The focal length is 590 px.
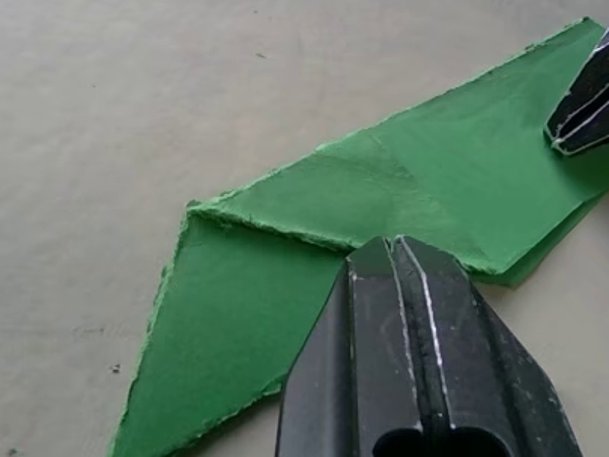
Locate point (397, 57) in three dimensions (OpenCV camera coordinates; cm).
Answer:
(2.1, -3.8, 13.0)

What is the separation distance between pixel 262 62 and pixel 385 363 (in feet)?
0.25

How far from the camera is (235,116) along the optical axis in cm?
11.4

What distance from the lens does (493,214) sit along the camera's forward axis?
0.12 meters

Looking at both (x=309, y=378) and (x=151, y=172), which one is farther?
(x=151, y=172)

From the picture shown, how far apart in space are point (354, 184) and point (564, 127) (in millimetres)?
53

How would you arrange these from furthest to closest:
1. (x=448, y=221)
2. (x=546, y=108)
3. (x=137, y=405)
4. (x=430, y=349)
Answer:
1. (x=546, y=108)
2. (x=448, y=221)
3. (x=137, y=405)
4. (x=430, y=349)

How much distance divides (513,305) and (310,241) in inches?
1.58

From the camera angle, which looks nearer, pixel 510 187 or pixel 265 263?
pixel 265 263

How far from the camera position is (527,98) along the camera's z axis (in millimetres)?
133

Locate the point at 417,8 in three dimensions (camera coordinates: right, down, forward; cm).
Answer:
(2.7, -5.3, 13.9)

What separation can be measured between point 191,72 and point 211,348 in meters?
0.06

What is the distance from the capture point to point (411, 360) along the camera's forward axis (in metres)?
0.07

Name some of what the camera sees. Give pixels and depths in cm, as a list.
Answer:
- bright green folded paper sheet (361, 223): 10.4 cm

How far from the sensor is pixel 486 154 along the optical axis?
124 millimetres

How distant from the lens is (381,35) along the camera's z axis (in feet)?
0.43

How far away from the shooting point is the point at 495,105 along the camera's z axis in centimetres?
13.0

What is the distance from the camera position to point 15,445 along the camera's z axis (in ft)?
0.27
